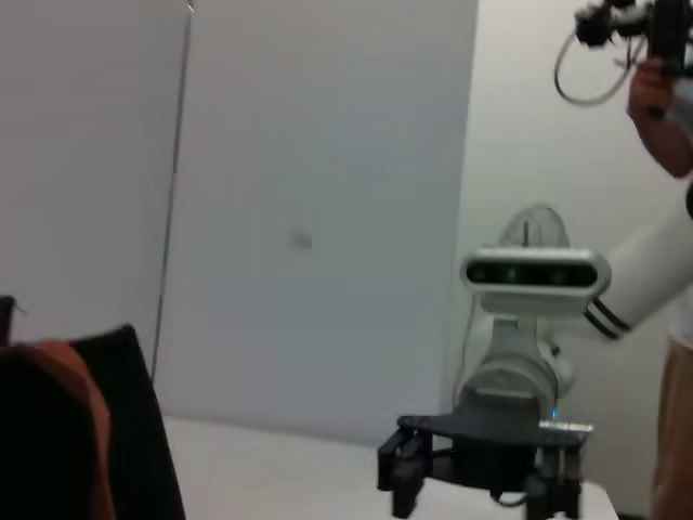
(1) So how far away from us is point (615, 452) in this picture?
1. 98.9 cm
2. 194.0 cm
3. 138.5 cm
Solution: 2
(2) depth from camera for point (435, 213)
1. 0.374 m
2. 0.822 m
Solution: 2
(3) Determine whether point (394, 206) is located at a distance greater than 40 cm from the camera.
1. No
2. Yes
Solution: 2
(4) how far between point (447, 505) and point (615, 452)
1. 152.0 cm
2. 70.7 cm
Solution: 1
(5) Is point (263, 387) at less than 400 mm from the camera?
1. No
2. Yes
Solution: 1
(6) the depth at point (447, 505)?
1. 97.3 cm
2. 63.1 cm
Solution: 2
